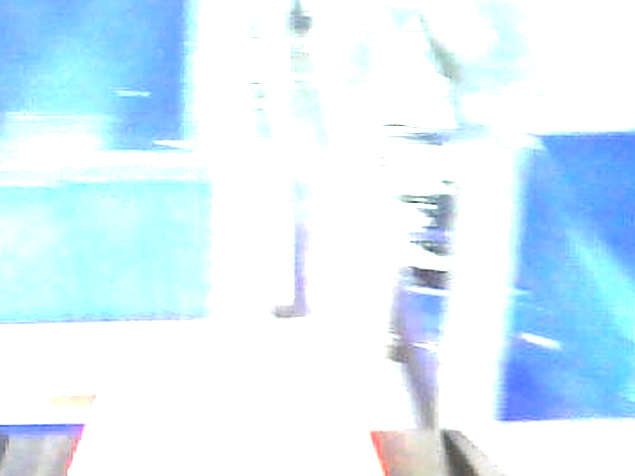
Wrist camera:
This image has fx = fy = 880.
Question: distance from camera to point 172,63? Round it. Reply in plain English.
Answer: Close to 103 cm.

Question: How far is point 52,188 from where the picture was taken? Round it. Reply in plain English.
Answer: Its depth is about 63 cm.

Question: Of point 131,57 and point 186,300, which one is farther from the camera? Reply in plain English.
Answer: Point 131,57 lies farther out.

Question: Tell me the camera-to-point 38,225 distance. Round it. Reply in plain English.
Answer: I'd estimate 65 cm.

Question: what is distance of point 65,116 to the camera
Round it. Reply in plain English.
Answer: Roughly 105 cm from the viewpoint.

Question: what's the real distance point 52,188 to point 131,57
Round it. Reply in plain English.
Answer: I'd say 44 cm.

